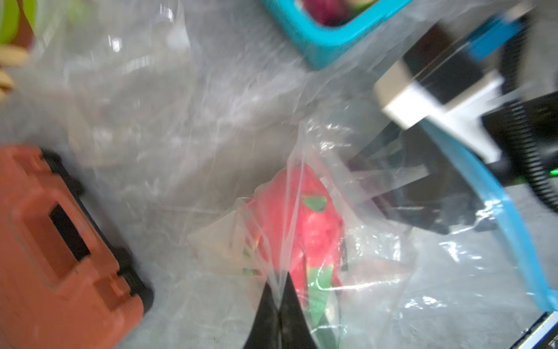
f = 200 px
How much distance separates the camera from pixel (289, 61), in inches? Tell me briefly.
About 11.0 inches from the camera.
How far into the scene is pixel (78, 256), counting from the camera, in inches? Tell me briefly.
About 9.5 inches from the camera.
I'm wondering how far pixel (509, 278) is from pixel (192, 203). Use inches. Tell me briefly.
My estimate is 15.6 inches.
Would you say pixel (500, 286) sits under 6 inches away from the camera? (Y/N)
N
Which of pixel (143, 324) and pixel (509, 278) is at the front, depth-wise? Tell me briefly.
Pixel (509, 278) is in front.
